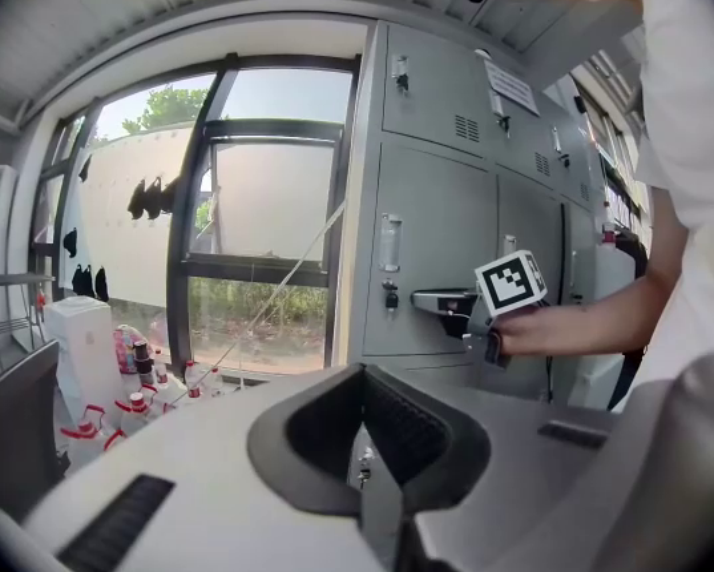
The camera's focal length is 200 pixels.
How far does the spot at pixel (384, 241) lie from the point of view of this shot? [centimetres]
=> Around 35.9 cm.
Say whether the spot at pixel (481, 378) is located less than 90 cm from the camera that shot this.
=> yep
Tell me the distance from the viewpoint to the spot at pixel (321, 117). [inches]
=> Maybe 38.5 in.
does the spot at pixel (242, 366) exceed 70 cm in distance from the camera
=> yep
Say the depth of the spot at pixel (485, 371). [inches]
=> About 16.6 in from the camera.
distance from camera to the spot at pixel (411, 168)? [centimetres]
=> Approximately 35.1 cm.
